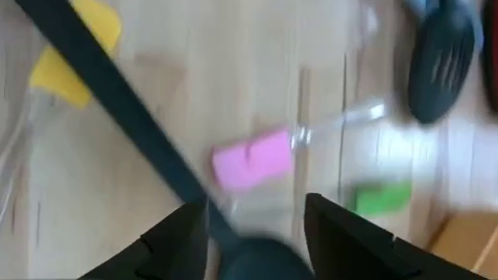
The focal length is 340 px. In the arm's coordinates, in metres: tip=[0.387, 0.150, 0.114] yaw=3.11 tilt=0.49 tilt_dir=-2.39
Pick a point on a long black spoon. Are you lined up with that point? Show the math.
Long black spoon: at (446, 40)
Spot straight below the gripper: (183, 181)
Offset right in the picture ≈ 0.223 m
Offset up in the picture ≈ 0.116 m
Picture right, in the arm's axes = (cos(yaw), sin(yaw)) = (cos(3.11), sin(3.11)) = (-1.000, 0.032)
Picture up, in the arm's axes = (-sin(yaw), cos(yaw)) = (-0.032, -1.000)
Move = offset right × picture right + offset up × picture up = 0.223 × (-1.000, 0.032) + 0.116 × (-0.032, -1.000) = (-0.227, -0.109) m
Target = tip + move = (0.387, 0.150) + (-0.227, -0.109) = (0.160, 0.041) m
Distance to move = √((-0.227)² + (-0.109)²) = 0.252 m
Lined up (within 0.02 m)? 0.252 ≥ 0.02, so no
